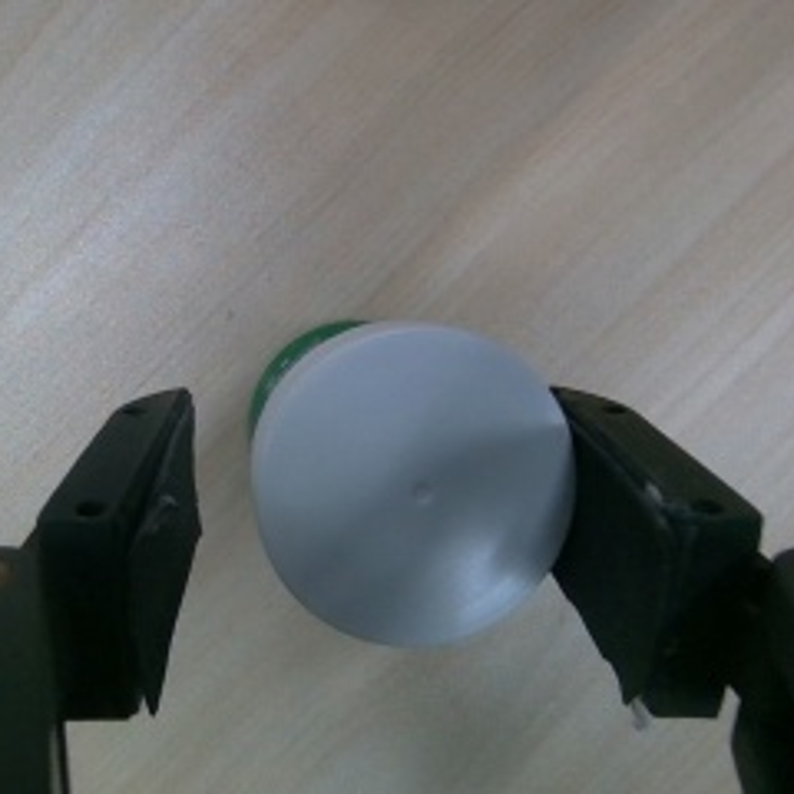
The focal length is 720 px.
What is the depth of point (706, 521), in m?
0.07
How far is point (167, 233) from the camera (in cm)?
13.2
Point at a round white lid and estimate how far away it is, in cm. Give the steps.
Pixel: (405, 481)
Endpoints: (413, 322), (413, 643)
Size in the image = 643 - 322 = 321 px
Actual size ≈ 4.0 cm
Depth = focal length * actual size / size in the image = 720 * 4.0 / 321 = 9.0 cm
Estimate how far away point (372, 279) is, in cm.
13.8
